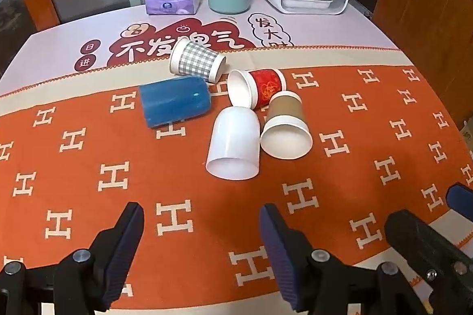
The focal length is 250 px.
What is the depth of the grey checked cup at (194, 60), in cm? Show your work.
Physical size ~ 9.3 cm
Opposite edges: (171, 52), (221, 70)
Size in pixels = sqrt((221 - 171)**2 + (70 - 52)**2) = 53 px
Depth = focal length * physical size / size in pixels = 250 * 9.3 / 53 = 43.9 cm
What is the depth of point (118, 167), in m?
0.364
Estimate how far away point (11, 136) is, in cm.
41.0
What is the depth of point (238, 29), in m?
0.571
